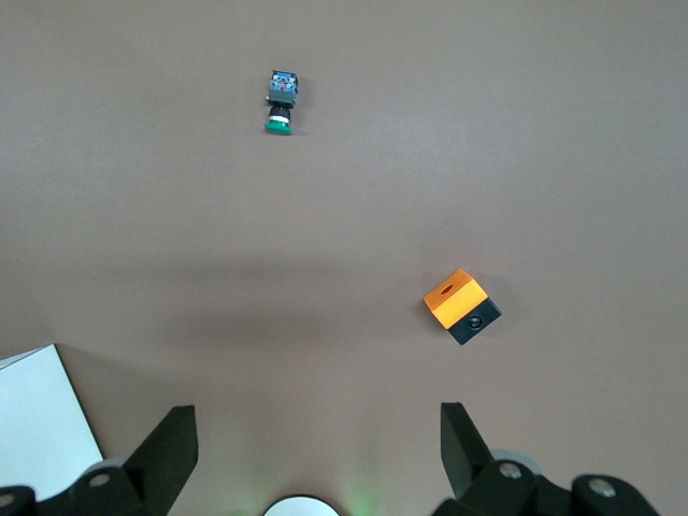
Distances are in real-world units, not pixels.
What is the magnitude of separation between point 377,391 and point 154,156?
49.7 cm

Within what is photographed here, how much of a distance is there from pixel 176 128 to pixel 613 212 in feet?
2.139

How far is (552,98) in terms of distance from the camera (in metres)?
0.584

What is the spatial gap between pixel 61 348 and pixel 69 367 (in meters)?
0.032

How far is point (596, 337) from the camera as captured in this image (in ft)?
2.109

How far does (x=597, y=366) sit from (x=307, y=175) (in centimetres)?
53.9

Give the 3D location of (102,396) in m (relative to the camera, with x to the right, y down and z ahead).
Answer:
(-0.400, 0.224, 0.676)

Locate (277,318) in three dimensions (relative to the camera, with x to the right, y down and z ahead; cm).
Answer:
(-10.7, 9.2, 64.8)

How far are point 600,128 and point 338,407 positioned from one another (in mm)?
576

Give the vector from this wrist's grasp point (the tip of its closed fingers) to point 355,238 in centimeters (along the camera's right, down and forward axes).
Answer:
(2.4, -9.2, 46.0)

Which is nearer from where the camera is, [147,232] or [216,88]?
[216,88]

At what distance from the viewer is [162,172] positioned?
24.12 inches

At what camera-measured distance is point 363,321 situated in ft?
2.121

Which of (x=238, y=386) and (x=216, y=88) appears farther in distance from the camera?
(x=238, y=386)

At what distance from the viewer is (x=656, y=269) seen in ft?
2.042

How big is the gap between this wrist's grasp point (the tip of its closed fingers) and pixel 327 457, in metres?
0.591

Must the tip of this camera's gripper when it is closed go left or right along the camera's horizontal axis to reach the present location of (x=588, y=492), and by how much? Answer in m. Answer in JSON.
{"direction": "right", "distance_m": 0.066}

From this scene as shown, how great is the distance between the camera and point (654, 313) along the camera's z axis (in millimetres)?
634

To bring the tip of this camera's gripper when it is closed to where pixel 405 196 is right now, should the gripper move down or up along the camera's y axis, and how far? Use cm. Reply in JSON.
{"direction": "up", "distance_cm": 15.3}

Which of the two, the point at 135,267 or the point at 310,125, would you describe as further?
the point at 135,267

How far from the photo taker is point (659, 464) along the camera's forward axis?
67.8 centimetres

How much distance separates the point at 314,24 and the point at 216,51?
0.468 ft

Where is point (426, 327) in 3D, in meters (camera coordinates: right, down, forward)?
(0.123, 0.105, 0.646)

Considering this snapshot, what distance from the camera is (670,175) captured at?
0.599m

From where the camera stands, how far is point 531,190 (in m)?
0.607
